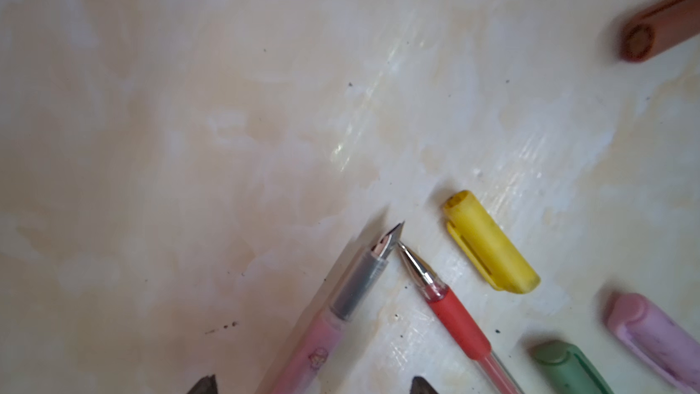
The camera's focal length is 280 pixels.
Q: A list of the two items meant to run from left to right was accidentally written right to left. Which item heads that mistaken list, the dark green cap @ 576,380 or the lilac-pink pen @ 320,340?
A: the dark green cap
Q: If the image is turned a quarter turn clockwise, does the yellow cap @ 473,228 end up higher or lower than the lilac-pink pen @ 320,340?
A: lower
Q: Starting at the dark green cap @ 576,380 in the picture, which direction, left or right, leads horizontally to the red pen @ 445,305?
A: left
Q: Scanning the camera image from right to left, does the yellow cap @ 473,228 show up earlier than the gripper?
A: yes
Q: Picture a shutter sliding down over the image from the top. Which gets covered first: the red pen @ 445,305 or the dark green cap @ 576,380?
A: the red pen
